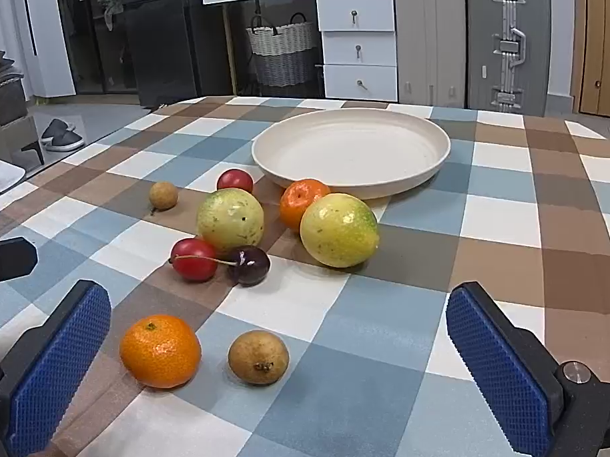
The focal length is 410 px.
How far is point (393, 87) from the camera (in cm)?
171.2
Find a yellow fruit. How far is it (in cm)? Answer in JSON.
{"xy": [257, 353], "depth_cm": 18.2}
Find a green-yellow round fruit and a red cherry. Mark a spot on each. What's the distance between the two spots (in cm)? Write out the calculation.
Green-yellow round fruit: at (338, 227), depth ≈ 24.5 cm
Red cherry: at (193, 259), depth ≈ 25.7 cm
Offset across the image ≈ 9.4 cm
Depth offset = 25.7 - 24.5 = 1.2 cm
Total distance = sqrt(offset across the image^2 + depth offset^2) = sqrt(9.4^2 + 1.2^2) = 9.5 cm
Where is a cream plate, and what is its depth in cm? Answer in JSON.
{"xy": [360, 151], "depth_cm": 42.7}
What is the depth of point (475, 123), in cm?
47.5
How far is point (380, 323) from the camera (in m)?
0.22
